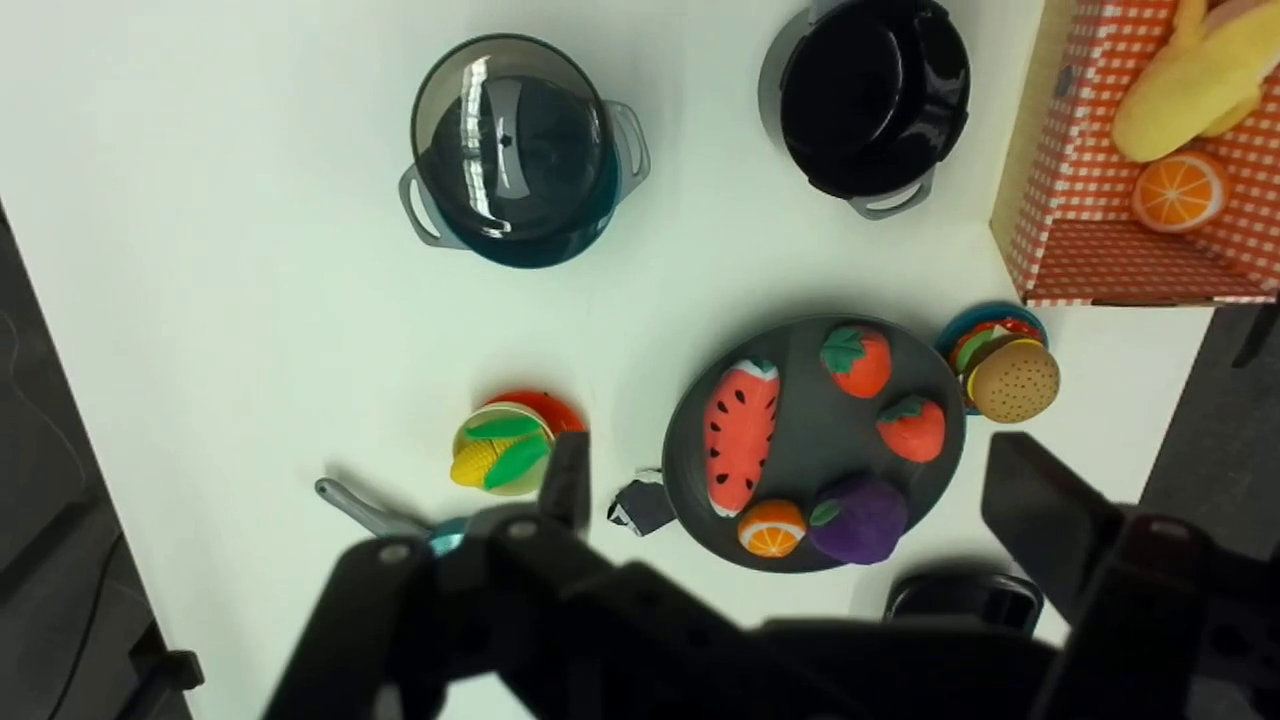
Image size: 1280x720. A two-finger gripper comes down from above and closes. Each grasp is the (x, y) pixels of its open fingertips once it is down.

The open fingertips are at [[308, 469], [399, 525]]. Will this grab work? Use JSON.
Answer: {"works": true}

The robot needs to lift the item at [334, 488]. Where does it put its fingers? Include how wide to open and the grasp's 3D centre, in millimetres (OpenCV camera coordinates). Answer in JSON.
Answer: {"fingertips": [[335, 517], [374, 474]], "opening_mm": 57, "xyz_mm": [-242, 112, 616]}

